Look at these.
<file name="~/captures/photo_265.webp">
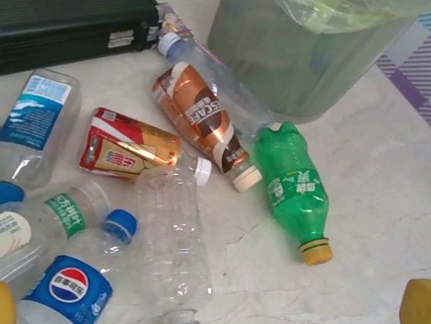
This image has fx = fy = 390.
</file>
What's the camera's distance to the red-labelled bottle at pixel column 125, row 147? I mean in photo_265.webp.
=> Approximately 36.4 centimeters.
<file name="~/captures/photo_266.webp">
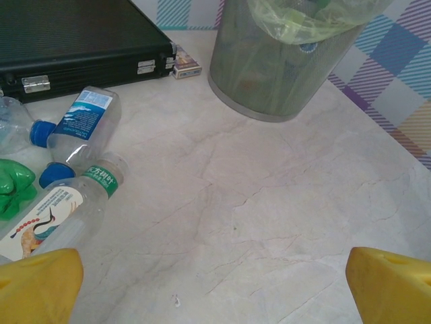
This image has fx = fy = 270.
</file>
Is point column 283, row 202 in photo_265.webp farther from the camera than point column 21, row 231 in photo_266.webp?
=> Yes.
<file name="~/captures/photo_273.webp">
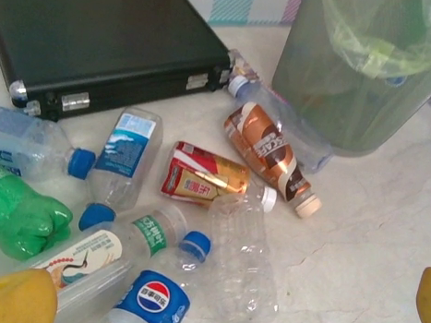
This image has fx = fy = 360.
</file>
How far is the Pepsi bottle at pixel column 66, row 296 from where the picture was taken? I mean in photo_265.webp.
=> Approximately 27.2 centimeters.
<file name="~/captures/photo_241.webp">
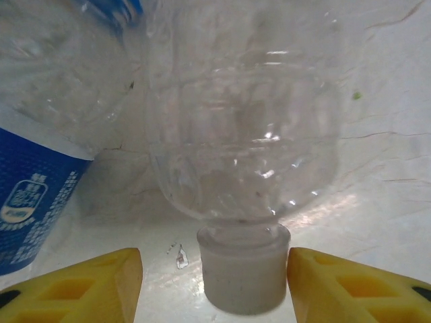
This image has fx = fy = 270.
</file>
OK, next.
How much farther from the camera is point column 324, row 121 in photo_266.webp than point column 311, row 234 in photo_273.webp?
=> 11.6 centimeters.
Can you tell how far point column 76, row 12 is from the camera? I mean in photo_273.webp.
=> Approximately 50.5 centimeters.
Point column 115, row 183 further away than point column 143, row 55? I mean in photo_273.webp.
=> No.
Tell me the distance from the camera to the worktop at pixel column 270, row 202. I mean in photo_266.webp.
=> Approximately 38.7 centimeters.
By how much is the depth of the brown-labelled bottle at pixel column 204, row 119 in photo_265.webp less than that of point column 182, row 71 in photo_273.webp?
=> 6.5 centimeters.
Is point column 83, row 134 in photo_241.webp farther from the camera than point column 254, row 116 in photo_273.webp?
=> No.
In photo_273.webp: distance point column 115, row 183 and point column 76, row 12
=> Approximately 28.2 centimeters.
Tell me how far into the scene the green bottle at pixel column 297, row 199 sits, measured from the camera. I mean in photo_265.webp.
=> Approximately 40.7 centimeters.
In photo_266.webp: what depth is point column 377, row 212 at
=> Approximately 43.4 centimeters.
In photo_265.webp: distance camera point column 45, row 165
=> Approximately 34.3 centimeters.
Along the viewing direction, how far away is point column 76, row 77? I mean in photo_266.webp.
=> Approximately 39.1 centimeters.
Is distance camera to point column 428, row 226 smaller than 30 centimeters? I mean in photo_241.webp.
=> Yes.
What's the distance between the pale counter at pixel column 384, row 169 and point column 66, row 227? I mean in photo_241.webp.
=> Approximately 15.5 centimeters.
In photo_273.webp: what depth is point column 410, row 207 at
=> Approximately 51.5 centimeters.
